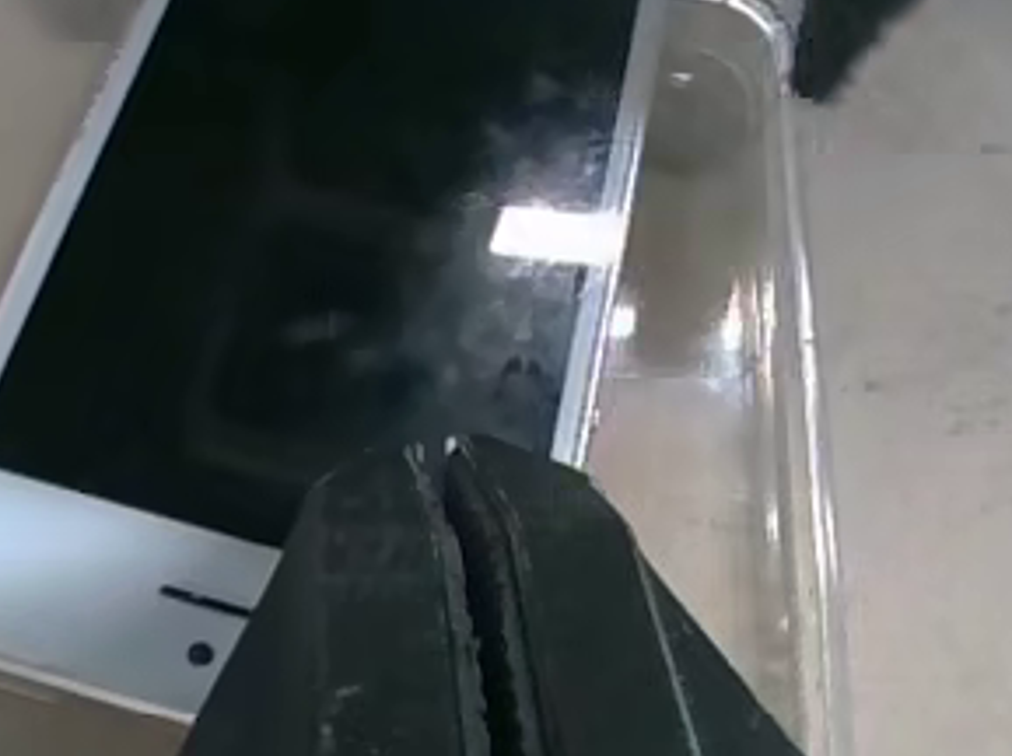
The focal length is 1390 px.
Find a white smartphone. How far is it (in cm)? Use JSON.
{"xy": [327, 239], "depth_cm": 12.6}
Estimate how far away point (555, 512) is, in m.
0.077
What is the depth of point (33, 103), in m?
0.157
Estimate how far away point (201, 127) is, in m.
0.131
